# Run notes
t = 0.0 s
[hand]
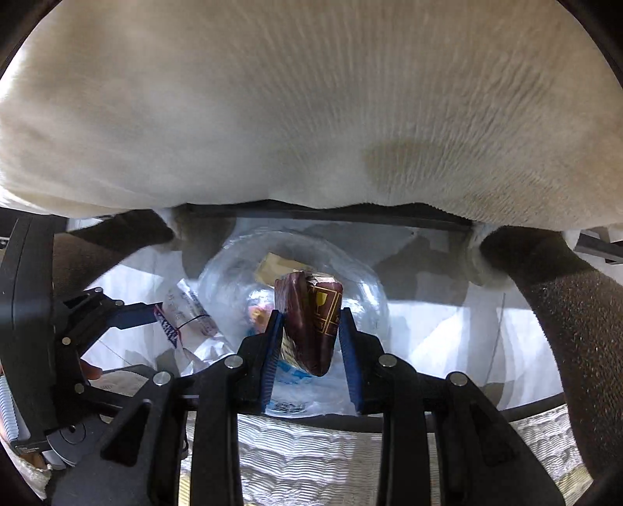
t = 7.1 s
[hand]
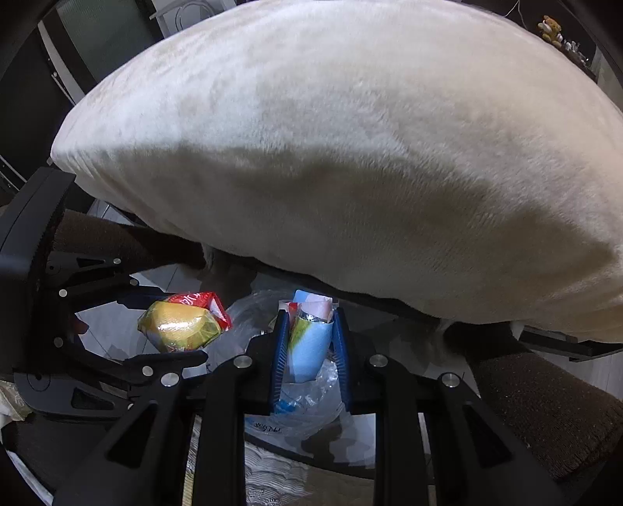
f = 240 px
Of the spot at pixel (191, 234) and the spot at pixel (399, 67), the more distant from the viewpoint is the spot at pixel (191, 234).
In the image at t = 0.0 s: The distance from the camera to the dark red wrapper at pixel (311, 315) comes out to 4.6 inches.
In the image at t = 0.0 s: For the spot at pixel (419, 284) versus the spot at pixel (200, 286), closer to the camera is the spot at pixel (200, 286).
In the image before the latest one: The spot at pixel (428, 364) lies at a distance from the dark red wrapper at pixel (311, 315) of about 12.4 inches.
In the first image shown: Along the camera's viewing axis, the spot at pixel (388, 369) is 2.8 inches out.
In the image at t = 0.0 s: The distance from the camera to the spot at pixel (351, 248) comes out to 14.4 inches.
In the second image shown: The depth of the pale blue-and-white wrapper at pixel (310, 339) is 4.3 inches.
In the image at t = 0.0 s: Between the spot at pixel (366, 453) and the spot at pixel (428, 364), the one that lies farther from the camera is the spot at pixel (428, 364).
